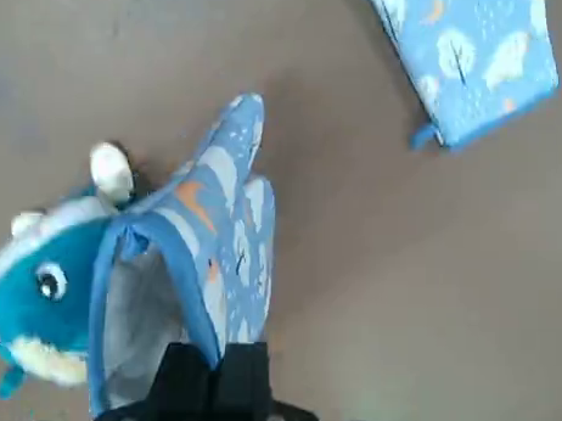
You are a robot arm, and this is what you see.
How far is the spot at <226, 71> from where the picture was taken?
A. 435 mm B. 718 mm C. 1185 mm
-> A
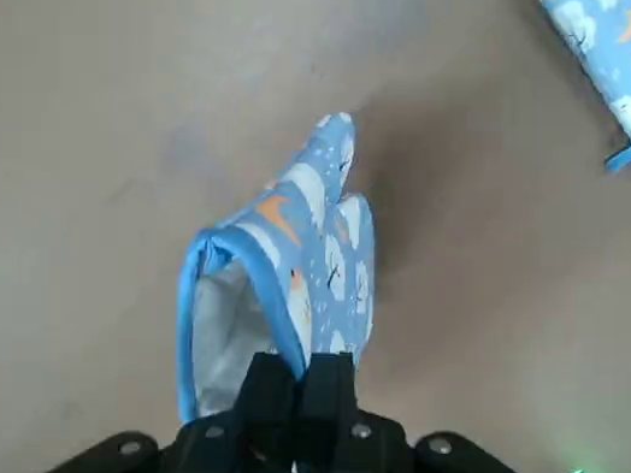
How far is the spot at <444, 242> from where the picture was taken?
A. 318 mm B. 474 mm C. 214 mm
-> B
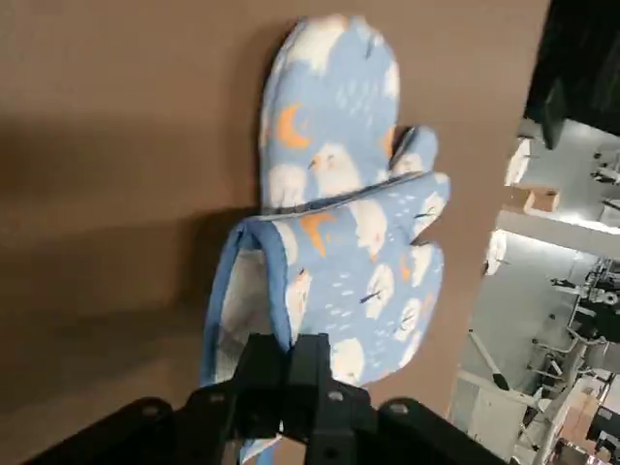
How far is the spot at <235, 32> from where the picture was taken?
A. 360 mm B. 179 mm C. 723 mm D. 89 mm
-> B
